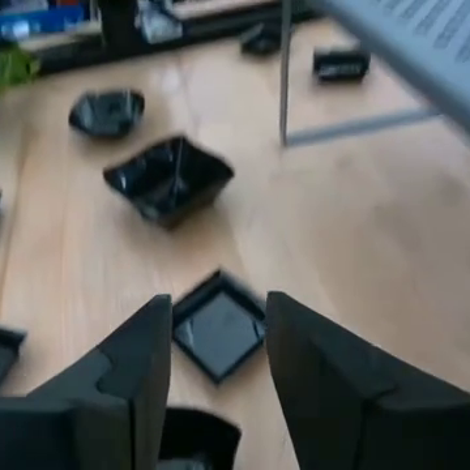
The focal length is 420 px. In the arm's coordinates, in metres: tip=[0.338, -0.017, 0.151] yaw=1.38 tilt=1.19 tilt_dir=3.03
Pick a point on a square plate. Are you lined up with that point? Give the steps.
Square plate: at (214, 325)
Where the gripper would land if lowered vertically: below the picture
Gap right in the picture ≈ -0.010 m
Gap up in the picture ≈ 0.097 m
Picture right, in the arm's axes = (cos(yaw), sin(yaw)) = (cos(1.38), sin(1.38)) = (0.190, 0.982)
Picture up, in the arm's axes = (-sin(yaw), cos(yaw)) = (-0.982, 0.190)
Move = gap right · picture right + gap up · picture up = -0.010 · (0.190, 0.982) + 0.097 · (-0.982, 0.190) = (-0.097, 0.009) m
Target = tip + move = (0.338, -0.017) + (-0.097, 0.009) = (0.241, -0.008) m
Distance to move = √((-0.097)² + 0.009²) = 0.097 m
Lined up (within 0.02 m)? 0.097 ≥ 0.02, so no
